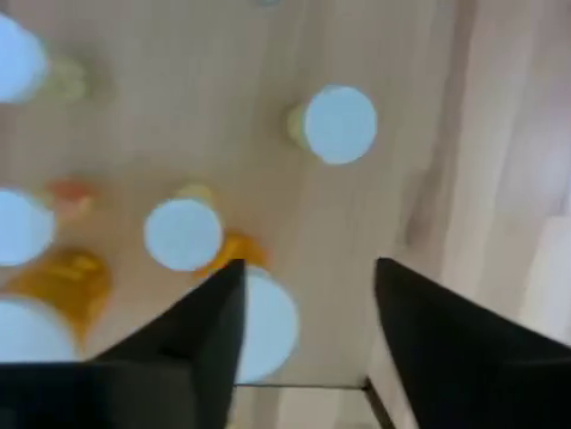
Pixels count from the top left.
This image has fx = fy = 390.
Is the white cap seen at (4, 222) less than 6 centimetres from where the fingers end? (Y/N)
N

